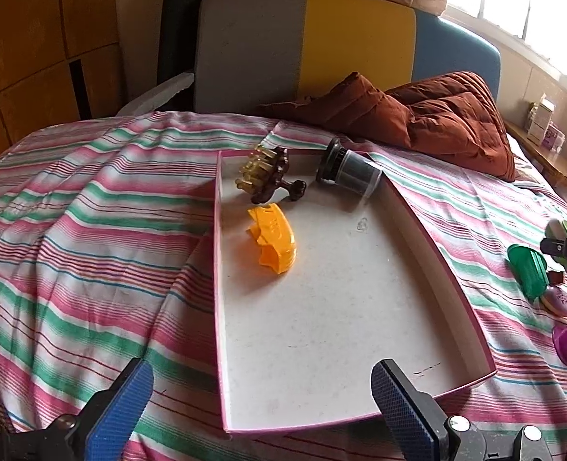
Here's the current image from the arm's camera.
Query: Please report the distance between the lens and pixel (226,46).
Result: Roughly 884 mm from the viewpoint.
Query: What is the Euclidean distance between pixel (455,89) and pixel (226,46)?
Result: ~745 mm
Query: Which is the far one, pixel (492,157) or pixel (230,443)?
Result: I'd go with pixel (492,157).
